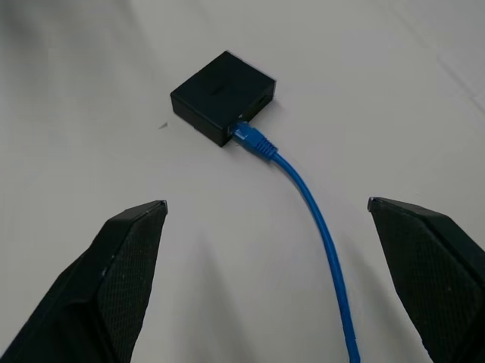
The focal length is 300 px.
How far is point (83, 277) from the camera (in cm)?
6.0
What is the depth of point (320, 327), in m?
0.138
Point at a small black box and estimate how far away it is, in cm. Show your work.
Location: (226, 94)
Opposite edges: (191, 124), (252, 67)
Size in pixels = √((252 − 191)² + (124 − 67)²) = 83 px
Physical size ≈ 5.4 cm
Distance = focal length × physical size ÷ size in pixels = 300 × 5.4 ÷ 83 = 19.5 cm
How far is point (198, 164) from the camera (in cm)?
17.9
